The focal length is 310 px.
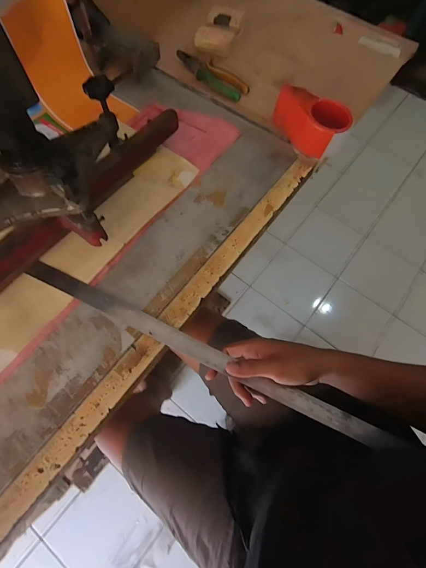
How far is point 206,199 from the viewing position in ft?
1.70

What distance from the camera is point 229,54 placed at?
0.66 meters

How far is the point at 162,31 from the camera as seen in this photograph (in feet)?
2.26

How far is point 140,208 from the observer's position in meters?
0.50

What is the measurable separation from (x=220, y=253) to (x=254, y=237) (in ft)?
0.21

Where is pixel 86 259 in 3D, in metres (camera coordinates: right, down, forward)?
(-0.190, -0.037, 0.457)

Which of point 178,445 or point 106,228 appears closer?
point 106,228

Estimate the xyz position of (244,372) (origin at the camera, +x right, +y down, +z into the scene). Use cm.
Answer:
(4.0, 11.0, 37.9)

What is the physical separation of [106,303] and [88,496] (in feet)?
3.39

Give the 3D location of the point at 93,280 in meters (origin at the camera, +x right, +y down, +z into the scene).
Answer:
(-0.175, -0.004, 0.447)

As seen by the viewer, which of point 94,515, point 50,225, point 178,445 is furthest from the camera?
point 94,515

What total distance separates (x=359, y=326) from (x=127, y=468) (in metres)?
1.16

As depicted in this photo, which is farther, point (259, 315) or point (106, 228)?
point (259, 315)

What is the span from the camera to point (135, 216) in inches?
19.23

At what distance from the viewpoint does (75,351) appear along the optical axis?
1.340 ft

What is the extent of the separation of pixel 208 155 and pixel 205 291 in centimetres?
26.9

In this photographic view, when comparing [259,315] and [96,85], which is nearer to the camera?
[96,85]

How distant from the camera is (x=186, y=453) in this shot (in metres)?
0.60

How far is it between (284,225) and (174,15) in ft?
3.21

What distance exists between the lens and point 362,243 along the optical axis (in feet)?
4.89

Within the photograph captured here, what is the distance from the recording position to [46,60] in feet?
1.77

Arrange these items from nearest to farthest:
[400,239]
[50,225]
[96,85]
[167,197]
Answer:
[96,85], [50,225], [167,197], [400,239]

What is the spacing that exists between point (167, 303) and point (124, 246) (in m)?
0.11
